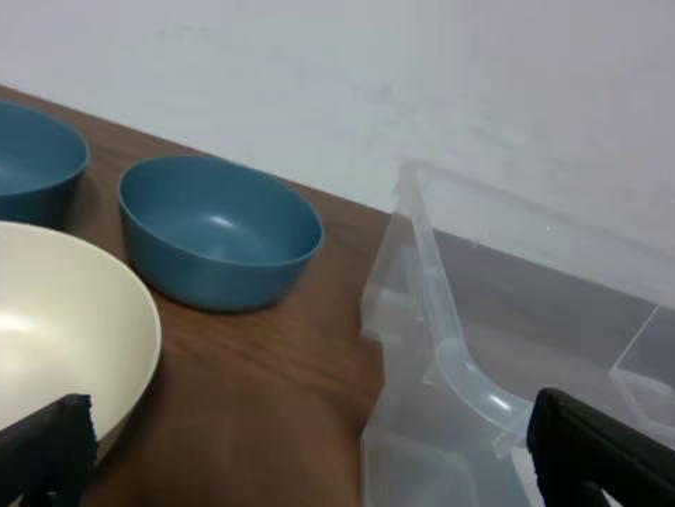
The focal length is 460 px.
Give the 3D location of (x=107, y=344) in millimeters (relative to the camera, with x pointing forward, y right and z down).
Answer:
(260, -136, 54)

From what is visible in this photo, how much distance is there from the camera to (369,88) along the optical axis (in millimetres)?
547

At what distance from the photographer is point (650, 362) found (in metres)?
0.47

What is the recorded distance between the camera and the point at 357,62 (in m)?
0.53

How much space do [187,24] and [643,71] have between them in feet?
1.71

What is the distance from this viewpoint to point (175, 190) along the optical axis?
40.8 cm

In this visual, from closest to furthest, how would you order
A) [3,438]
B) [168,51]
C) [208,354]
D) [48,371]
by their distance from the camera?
1. [3,438]
2. [48,371]
3. [208,354]
4. [168,51]

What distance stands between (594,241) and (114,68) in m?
0.55

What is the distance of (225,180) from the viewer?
0.43m

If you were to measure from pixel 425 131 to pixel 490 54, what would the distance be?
10.8 centimetres

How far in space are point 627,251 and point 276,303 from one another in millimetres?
317

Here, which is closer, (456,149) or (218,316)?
(218,316)

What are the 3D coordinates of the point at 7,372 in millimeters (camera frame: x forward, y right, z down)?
(242, -186, 67)

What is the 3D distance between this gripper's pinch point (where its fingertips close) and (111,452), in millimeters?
189

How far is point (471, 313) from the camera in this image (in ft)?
1.49

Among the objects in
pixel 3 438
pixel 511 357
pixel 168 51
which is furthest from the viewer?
pixel 168 51

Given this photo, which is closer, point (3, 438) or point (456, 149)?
point (3, 438)

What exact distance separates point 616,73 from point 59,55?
25.71 inches

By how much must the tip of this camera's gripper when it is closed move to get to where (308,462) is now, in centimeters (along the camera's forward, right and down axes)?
(17.8, -0.9, 9.2)

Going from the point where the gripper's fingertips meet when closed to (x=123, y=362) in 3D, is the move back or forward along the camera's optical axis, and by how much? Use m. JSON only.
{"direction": "forward", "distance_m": 0.155}

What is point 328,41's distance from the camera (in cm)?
52.2

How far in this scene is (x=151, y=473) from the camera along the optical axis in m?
0.23

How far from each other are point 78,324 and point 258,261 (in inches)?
6.96

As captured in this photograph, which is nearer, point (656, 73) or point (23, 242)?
point (23, 242)

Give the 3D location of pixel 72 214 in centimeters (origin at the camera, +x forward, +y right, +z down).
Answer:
(37.9, -23.1, -3.4)

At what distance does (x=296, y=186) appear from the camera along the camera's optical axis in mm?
598

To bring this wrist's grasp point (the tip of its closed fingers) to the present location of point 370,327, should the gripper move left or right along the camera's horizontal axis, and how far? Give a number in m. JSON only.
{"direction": "right", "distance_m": 0.035}
